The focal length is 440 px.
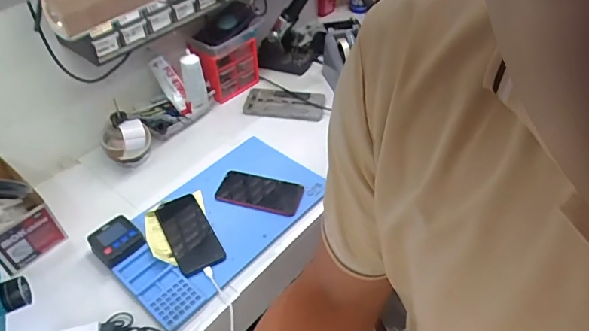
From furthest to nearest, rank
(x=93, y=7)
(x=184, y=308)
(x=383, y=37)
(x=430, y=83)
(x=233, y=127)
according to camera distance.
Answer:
1. (x=233, y=127)
2. (x=184, y=308)
3. (x=93, y=7)
4. (x=383, y=37)
5. (x=430, y=83)

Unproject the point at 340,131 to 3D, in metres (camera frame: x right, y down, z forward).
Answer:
(0.031, -0.023, 0.295)

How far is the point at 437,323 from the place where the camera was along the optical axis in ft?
0.907

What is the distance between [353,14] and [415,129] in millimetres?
1173

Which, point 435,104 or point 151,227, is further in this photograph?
point 151,227

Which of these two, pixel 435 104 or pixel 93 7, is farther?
pixel 93 7

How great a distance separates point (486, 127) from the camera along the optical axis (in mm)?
221

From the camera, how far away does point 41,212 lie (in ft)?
2.269

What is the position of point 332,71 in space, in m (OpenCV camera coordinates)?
(0.091, -0.224, 1.048)

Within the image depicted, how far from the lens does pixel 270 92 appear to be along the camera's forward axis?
39.89 inches

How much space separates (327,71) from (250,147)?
28.9cm

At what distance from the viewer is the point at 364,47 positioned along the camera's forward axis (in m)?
0.263

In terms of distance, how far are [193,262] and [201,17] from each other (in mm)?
621

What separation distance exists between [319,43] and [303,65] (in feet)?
0.391

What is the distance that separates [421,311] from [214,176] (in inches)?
23.49

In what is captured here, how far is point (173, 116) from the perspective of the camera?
0.907 m

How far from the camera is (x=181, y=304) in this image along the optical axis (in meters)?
0.649

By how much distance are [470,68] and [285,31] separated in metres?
0.899

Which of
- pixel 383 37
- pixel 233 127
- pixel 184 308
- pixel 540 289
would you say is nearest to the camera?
pixel 540 289

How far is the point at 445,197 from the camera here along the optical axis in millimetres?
238

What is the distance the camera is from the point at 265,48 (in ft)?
3.458

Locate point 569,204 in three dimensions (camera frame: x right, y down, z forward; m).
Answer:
(0.106, 0.015, 0.168)

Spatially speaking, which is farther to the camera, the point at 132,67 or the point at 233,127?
the point at 233,127
